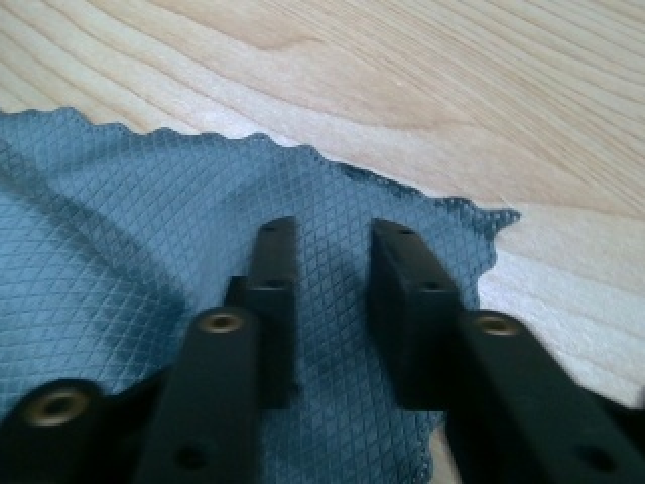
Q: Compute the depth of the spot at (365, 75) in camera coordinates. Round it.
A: 14 cm.
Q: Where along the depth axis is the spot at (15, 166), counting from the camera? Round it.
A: 10 cm.
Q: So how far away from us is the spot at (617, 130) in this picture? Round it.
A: 13 cm.
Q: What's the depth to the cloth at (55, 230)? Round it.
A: 9 cm.
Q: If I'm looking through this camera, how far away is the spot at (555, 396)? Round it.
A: 6 cm.
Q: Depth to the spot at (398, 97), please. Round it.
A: 13 cm.
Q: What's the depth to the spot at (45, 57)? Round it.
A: 13 cm.
